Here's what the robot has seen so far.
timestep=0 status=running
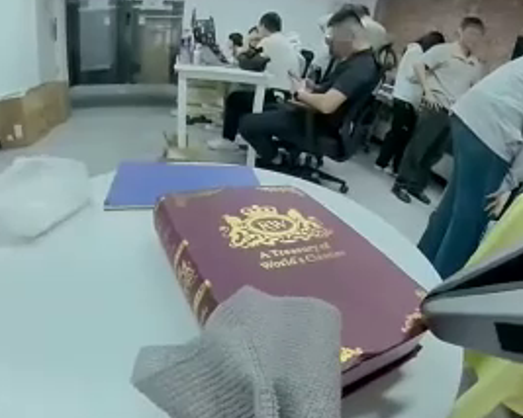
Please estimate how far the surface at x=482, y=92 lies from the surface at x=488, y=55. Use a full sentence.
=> The 3D distance between the surface at x=482, y=92 and the surface at x=488, y=55 comes to 2.54 m.
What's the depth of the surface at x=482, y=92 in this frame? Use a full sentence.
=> From the lens, the surface at x=482, y=92 is about 1.02 m away.
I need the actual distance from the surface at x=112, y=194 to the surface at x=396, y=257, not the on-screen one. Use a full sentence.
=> The distance from the surface at x=112, y=194 to the surface at x=396, y=257 is 0.36 m.
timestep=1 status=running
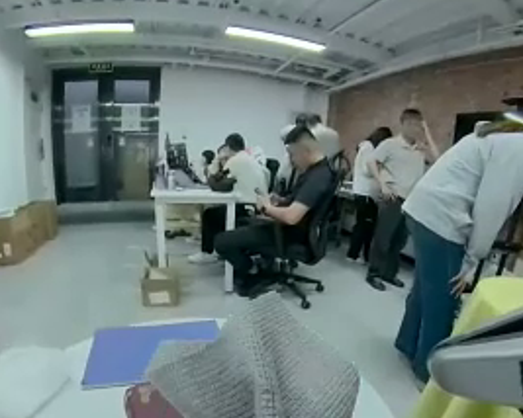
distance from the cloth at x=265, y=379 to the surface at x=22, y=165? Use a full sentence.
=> As the crow flies, the cloth at x=265, y=379 to the surface at x=22, y=165 is 4.61 m.
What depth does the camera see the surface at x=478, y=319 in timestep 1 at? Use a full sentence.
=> By my estimate, the surface at x=478, y=319 in timestep 1 is 0.58 m from the camera.
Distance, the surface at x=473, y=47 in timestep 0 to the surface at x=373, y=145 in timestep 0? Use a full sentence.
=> The direct distance between the surface at x=473, y=47 in timestep 0 and the surface at x=373, y=145 in timestep 0 works out to 2.24 m.
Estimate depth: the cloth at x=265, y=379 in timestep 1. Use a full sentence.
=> The cloth at x=265, y=379 in timestep 1 sits 0.10 m from the camera.
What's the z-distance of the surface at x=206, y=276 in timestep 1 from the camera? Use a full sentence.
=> The distance from the camera to the surface at x=206, y=276 in timestep 1 is 2.46 m.
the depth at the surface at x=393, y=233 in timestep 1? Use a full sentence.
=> The surface at x=393, y=233 in timestep 1 sits 2.44 m from the camera.
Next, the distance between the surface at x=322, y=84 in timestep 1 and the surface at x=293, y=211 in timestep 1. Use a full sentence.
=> A string stretched from the surface at x=322, y=84 in timestep 1 to the surface at x=293, y=211 in timestep 1 would measure 4.25 m.
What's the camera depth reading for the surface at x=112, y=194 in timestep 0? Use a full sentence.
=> Measured from the camera, the surface at x=112, y=194 in timestep 0 is 0.36 m away.
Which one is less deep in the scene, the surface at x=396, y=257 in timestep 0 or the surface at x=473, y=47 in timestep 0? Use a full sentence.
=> Of the surface at x=396, y=257 in timestep 0 and the surface at x=473, y=47 in timestep 0, the one in front from the camera's view is the surface at x=396, y=257 in timestep 0.
